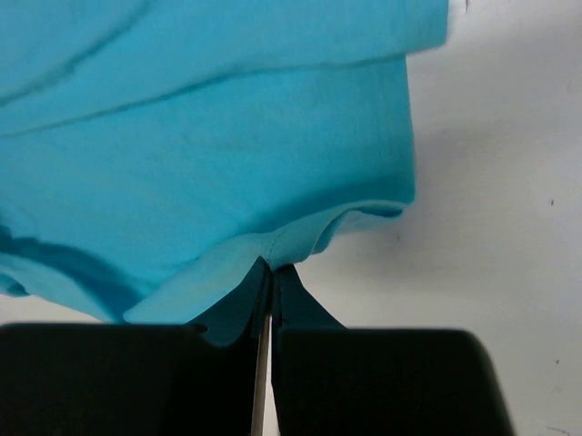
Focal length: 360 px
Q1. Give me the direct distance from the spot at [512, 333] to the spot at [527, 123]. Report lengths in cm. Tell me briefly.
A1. The spot at [527, 123] lies at a distance from the spot at [512, 333] of about 13.6 centimetres.

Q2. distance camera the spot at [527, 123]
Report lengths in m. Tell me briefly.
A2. The distance between the lens and the spot at [527, 123] is 0.173 metres.

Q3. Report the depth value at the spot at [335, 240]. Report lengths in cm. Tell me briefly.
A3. In camera coordinates, the spot at [335, 240] has a depth of 23.2 centimetres.

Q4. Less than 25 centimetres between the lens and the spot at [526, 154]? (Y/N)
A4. Y

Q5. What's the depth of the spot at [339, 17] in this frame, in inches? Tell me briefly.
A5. The depth of the spot at [339, 17] is 6.7 inches.

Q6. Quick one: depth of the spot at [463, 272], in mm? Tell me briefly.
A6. The camera is separated from the spot at [463, 272] by 218 millimetres.

